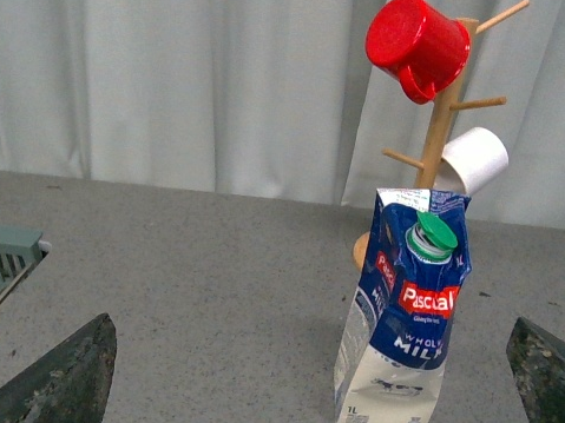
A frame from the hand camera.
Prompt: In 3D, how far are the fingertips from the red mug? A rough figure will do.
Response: about 375 millimeters

